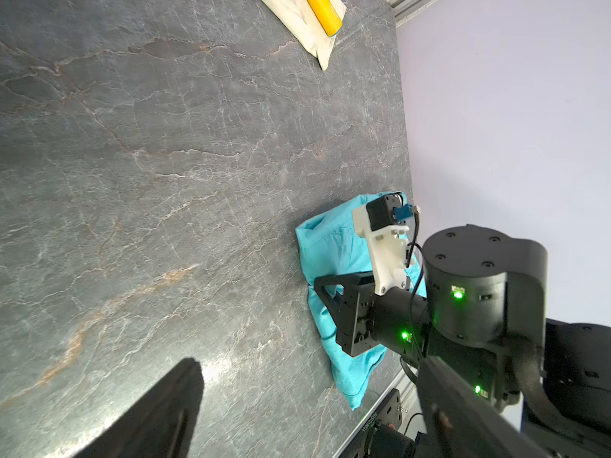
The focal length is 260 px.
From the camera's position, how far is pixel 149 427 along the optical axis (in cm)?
7.1

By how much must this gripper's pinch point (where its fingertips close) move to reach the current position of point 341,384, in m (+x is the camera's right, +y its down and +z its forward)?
(0.051, 0.157, 0.271)

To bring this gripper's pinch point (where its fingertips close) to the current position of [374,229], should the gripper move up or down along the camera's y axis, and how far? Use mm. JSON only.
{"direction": "up", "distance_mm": 49}

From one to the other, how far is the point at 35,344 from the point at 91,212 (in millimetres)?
88

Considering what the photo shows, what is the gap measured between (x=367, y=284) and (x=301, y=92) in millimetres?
260

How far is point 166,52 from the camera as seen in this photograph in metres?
0.233

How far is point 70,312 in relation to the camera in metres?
0.182

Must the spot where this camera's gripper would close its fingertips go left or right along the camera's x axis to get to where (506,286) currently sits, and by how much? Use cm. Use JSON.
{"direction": "right", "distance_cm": 11.3}

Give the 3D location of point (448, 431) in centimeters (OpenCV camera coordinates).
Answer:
(4.2, 5.6, 7.7)

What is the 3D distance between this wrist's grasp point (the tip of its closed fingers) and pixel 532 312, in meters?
0.134

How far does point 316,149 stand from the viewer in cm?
37.5

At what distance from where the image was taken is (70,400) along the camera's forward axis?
0.181 meters

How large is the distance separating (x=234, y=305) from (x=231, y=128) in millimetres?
177

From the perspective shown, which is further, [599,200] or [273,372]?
[599,200]

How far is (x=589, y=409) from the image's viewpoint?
12.9 cm

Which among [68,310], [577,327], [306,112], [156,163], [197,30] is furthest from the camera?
[306,112]

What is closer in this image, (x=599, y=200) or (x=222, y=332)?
(x=222, y=332)

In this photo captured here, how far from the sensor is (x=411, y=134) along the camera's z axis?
23.94 inches

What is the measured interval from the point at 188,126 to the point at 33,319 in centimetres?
18.0

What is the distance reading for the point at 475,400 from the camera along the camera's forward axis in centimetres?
6.9

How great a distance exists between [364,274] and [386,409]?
337mm

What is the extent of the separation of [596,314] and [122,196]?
28.87 inches

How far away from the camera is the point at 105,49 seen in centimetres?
20.0

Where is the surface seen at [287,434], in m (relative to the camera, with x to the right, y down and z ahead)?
(-0.022, 0.236, 0.318)

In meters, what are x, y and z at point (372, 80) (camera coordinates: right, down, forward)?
(0.131, -0.274, 0.501)

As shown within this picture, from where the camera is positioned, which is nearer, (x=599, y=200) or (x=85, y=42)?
(x=85, y=42)

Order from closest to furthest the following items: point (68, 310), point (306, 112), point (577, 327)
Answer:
1. point (577, 327)
2. point (68, 310)
3. point (306, 112)
